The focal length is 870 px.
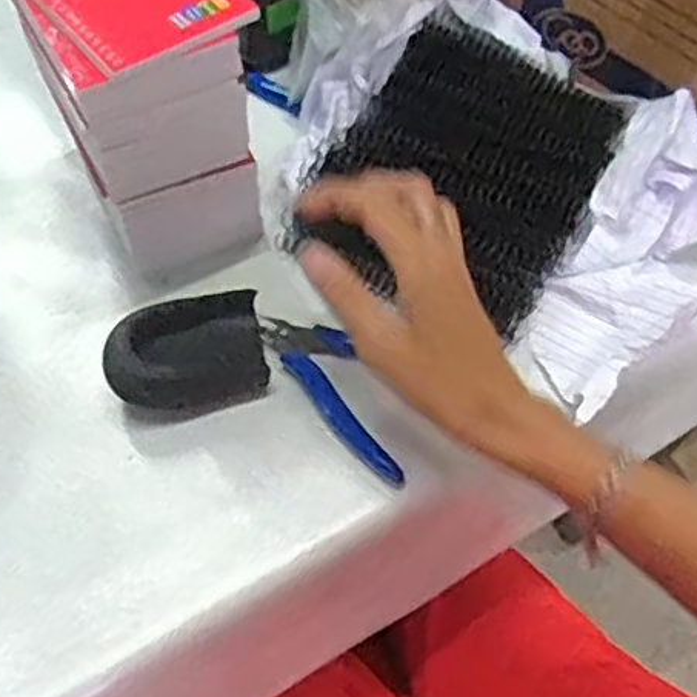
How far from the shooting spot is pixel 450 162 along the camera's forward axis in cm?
54.3

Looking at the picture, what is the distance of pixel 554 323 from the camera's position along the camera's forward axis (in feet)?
1.658

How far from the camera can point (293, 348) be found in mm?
491

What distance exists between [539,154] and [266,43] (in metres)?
0.211

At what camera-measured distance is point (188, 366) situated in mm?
463

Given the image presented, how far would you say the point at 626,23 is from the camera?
1.780ft

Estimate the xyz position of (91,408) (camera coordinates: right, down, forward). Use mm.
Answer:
(-139, 32, 474)

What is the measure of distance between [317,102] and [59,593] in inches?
13.35

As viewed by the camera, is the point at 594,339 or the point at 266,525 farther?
the point at 594,339

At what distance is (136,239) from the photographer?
480 mm

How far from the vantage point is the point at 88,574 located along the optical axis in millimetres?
422

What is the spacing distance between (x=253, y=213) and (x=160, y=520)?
0.190m

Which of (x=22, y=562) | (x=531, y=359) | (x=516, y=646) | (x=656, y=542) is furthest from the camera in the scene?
(x=516, y=646)

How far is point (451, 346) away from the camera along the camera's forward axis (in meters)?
0.401

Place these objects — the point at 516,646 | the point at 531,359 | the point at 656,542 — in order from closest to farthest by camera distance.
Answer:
1. the point at 656,542
2. the point at 531,359
3. the point at 516,646

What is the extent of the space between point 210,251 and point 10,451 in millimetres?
158

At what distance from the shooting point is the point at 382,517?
0.449m

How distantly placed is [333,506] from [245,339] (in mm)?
110

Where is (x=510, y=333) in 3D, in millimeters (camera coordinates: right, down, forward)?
(93, -9, 499)

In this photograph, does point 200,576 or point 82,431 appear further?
point 82,431

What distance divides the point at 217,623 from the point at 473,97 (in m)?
0.362

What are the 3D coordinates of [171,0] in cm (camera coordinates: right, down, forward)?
(-8.5, -16.8, 41.9)

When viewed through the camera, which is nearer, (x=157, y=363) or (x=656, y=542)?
(x=656, y=542)
